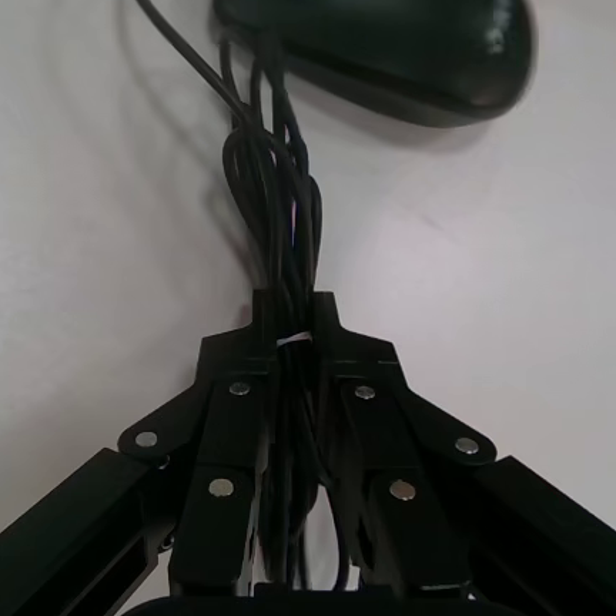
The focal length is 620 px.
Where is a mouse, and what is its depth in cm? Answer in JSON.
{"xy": [402, 27], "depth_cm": 19.0}
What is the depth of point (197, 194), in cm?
19.9
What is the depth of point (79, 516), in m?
0.086
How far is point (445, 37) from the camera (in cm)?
19.2
